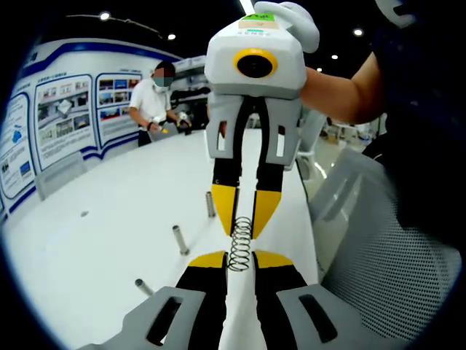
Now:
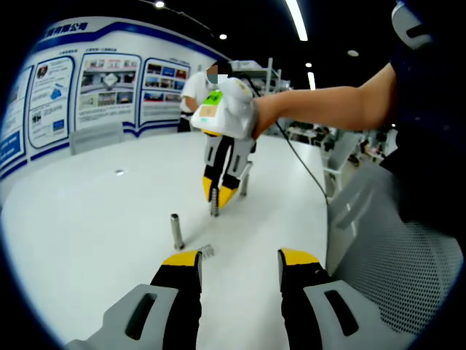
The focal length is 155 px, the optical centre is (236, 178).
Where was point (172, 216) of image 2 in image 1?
[136, 282]
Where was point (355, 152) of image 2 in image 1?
[323, 126]
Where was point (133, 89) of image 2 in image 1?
[88, 110]
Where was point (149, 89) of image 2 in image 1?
[104, 106]
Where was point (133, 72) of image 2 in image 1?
[86, 93]
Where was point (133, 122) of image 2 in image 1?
[95, 145]
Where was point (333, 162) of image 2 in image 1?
[304, 144]
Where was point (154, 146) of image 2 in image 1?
[115, 171]
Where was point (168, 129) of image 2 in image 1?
[129, 144]
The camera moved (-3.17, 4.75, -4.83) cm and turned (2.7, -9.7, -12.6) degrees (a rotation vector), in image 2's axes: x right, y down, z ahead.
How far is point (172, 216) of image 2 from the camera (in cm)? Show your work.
In image 1: (136, 282)
Lens distortion: too large to triangulate
Depth ~ 17.4 cm
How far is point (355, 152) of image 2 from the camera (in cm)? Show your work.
In image 1: (323, 126)
Lens distortion: too large to triangulate
Depth ~ 386.4 cm
